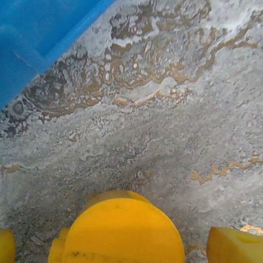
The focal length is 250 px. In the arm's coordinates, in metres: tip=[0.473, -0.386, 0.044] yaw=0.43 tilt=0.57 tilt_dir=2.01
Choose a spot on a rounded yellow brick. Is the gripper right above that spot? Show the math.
Rounded yellow brick: at (119, 243)
Going straight down, the gripper lands at: (109, 242)
Gap right in the picture ≈ 0.003 m
Gap up in the picture ≈ 0.003 m
Picture right, in the arm's axes = (cos(yaw), sin(yaw)) = (cos(0.43), sin(0.43)) = (0.909, 0.417)
Picture up, in the arm's axes = (-sin(yaw), cos(yaw)) = (-0.417, 0.909)
Move = gap right * picture right + gap up * picture up = 0.003 * (0.909, 0.417) + 0.003 * (-0.417, 0.909) = (0.001, 0.004) m
Goal = tip + move = (0.473, -0.386) + (0.001, 0.004) = (0.474, -0.382) m
Distance to move = sqrt(0.001^2 + 0.004^2) = 0.004 m
Lined up (within 0.02 m)? 0.004 < 0.02, so yes
